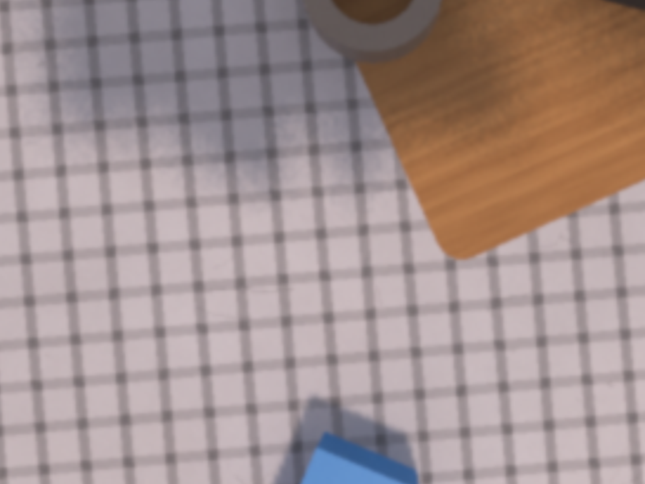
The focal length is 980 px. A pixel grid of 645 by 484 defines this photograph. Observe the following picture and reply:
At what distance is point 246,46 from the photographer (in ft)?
1.205

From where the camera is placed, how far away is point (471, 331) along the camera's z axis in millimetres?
357

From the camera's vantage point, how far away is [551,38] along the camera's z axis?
1.177ft

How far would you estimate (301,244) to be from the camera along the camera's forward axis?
0.363m

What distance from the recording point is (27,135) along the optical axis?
372 mm

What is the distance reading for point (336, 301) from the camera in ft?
1.183
